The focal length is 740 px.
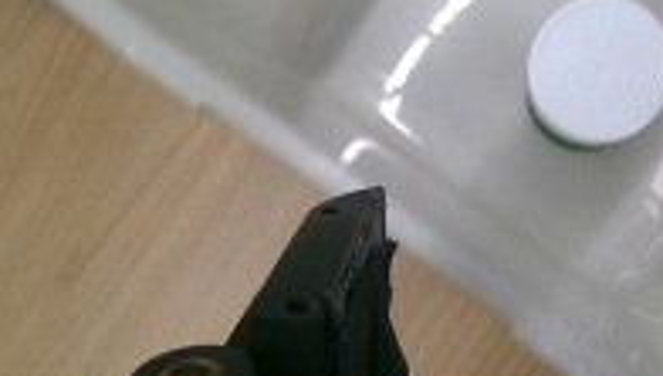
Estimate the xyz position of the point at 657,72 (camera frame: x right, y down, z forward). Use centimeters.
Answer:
(8.7, -3.1, 18.7)

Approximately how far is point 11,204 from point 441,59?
6.69 inches

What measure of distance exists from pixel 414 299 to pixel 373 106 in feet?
0.23

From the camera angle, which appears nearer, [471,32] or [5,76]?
[471,32]

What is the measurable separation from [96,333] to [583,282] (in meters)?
0.18

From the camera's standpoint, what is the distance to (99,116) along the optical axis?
0.961ft

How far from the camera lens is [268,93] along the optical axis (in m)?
0.23

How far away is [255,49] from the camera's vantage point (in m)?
0.25

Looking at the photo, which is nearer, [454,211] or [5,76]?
[454,211]

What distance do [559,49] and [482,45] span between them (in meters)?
0.06

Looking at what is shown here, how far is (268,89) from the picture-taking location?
23.1 centimetres

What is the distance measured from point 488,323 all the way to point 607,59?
0.11 m

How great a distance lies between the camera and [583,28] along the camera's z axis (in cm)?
19.1

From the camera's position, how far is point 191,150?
28.4 centimetres

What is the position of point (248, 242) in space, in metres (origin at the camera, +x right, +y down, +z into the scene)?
(-0.029, 0.020, 0.278)

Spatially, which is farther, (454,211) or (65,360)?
(65,360)

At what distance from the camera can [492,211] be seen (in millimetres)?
252

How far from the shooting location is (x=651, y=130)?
0.789ft

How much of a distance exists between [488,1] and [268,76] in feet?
0.26

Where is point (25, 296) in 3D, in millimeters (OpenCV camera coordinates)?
(-112, 42, 301)

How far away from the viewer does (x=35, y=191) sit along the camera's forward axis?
299mm
